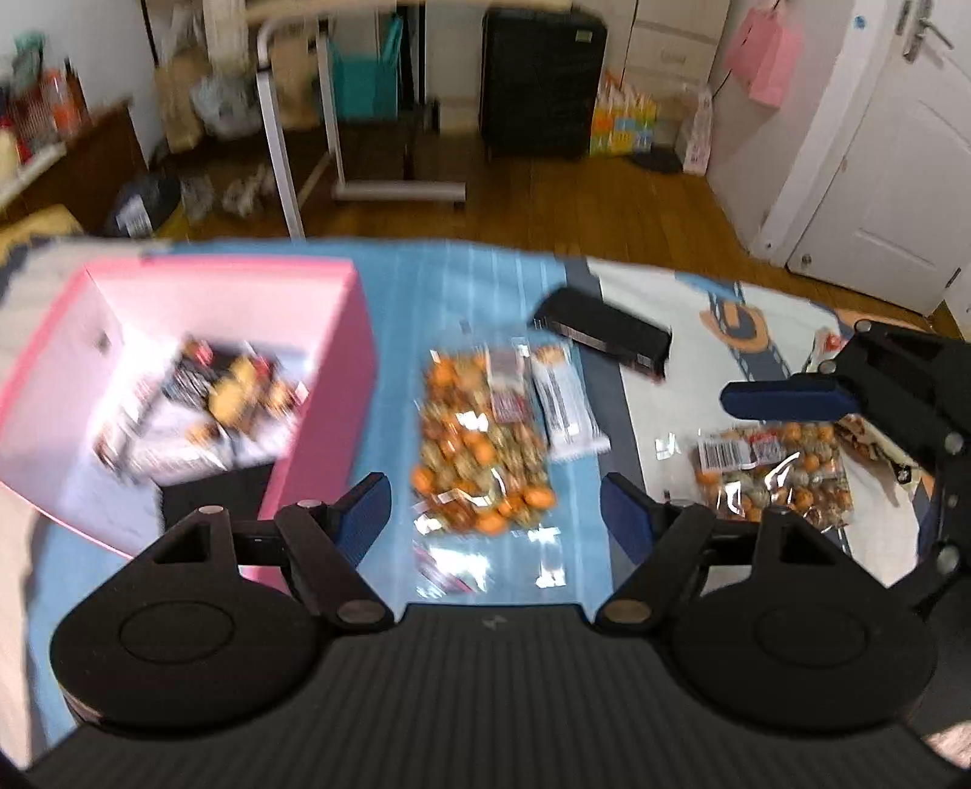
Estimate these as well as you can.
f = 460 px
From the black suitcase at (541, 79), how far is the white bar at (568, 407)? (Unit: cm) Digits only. 122.2
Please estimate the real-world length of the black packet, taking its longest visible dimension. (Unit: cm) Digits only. 12.3
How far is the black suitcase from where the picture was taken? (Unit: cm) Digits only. 114.6
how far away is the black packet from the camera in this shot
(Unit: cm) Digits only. 38.1
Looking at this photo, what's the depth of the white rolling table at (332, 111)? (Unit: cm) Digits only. 96.0
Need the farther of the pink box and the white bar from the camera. white bar
